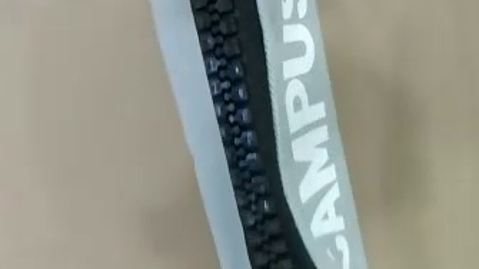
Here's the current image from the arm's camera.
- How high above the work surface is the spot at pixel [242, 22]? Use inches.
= 3.7
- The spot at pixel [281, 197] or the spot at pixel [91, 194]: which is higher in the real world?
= spot at pixel [281, 197]
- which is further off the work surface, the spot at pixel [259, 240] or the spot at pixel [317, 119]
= spot at pixel [259, 240]
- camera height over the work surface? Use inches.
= 10.7
